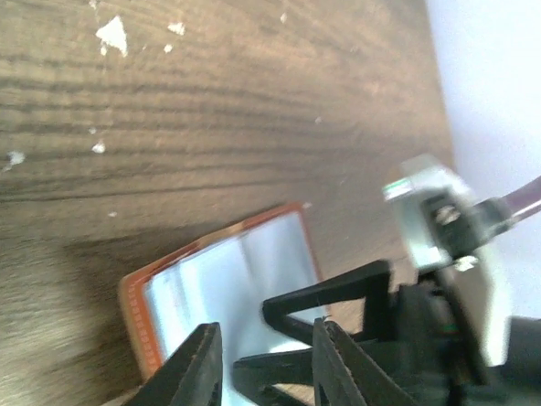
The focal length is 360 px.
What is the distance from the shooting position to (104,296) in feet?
0.50

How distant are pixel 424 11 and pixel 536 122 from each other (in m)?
0.27

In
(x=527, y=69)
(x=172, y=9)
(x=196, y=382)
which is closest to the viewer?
(x=196, y=382)

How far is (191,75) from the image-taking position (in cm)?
20.8

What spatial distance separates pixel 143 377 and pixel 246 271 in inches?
2.85

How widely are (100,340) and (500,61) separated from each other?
2.406 feet

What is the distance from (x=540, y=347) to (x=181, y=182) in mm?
177

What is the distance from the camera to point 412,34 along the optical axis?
55.8cm

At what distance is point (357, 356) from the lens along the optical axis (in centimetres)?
7.1

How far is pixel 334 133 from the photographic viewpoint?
0.33 m

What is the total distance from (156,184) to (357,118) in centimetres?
24.9

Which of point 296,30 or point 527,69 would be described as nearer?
point 296,30

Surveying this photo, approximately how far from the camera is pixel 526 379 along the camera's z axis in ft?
0.44

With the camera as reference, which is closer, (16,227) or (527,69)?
(16,227)

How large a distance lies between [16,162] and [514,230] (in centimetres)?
73.1

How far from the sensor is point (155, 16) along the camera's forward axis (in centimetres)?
19.5

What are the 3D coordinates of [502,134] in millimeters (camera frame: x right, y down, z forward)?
(406, -119, 630)

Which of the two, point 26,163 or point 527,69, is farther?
point 527,69

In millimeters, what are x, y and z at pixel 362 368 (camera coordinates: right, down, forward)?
(17, 31, 66)

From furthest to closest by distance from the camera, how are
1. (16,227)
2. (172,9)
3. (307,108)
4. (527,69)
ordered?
1. (527,69)
2. (307,108)
3. (172,9)
4. (16,227)

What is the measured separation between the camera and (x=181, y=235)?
0.612ft

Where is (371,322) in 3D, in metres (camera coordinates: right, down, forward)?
(0.056, 0.066, 0.196)

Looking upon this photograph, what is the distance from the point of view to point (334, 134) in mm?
325
